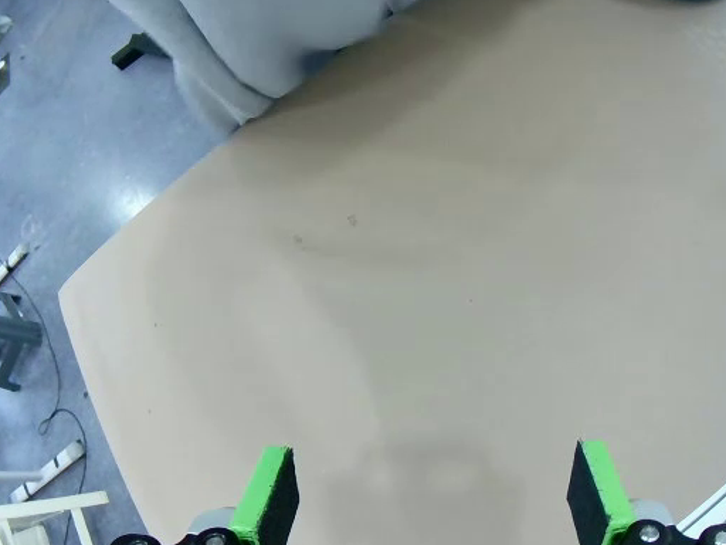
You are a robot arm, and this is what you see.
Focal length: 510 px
Input: Need depth of the pale grey cloth located at [247, 13] from the camera. (Unit: inches) Roughly is fine.
Output: 17
Input: Tell me whether the spot at [152, 419] is closer to the camera than the spot at [311, 505]. (Y/N)
Output: N
Input: Is the spot at [691, 463] at less than 8 inches from the camera? (Y/N)
Output: N
Input: Which of these two is further from the camera: the spot at [132, 531], the spot at [233, 473]?
Output: spot at [132, 531]
Input: The spot at [691, 463] from the pale grey cloth located at [247, 13], distance? (Unit: inches) Roughly is fine.
Output: 22
Input: Along the viewing direction, how far away is the spot at [394, 454]? (Unit: inches) Roughly is fine.
Output: 17
Input: Can you tell how far the spot at [702, 203] is from the camera? (Unit: inches) Roughly is fine.
Output: 16
